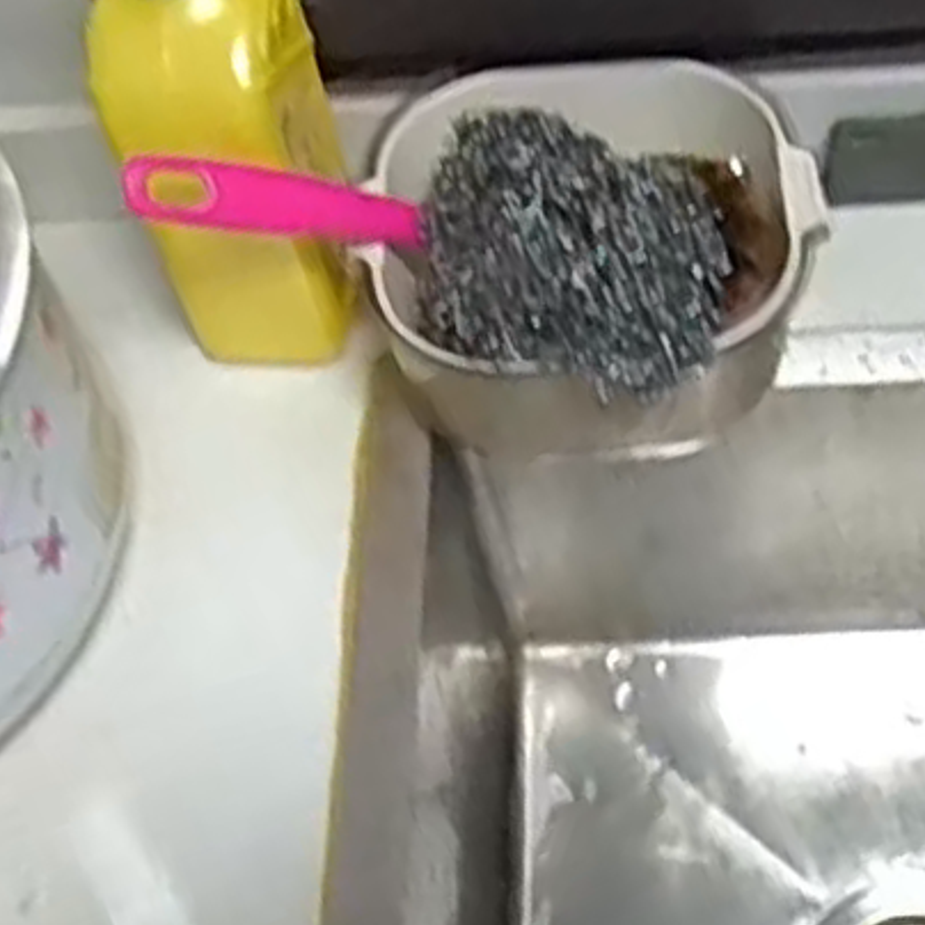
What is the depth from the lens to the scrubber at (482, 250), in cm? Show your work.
Edge pixels: (122, 164), (718, 336)
True size across the line of sight: about 20.7 cm
Apparent size = sqrt((718 - 122)^2 + (336 - 164)^2) = 620 px
Focal length: about 1450 px
Depth = focal length * true size / apparent size = 1450 * 20.7 / 620 = 48.4 cm
